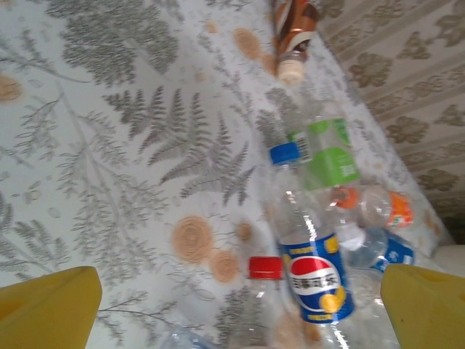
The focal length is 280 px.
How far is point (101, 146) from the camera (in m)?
0.21
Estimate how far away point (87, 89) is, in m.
0.22
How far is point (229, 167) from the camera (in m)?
0.29
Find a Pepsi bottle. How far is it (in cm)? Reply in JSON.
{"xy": [309, 246], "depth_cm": 26.1}
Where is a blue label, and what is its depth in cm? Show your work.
Location: (314, 262)
Opposite edges: (308, 242), (329, 322)
Span in the image = √((329 - 308)² + (322 - 242)²) = 83 px
Actual span ≈ 7.5 cm
Distance from the camera = focal length × actual span / span in the image = 280 × 7.5 / 83 = 25.3 cm
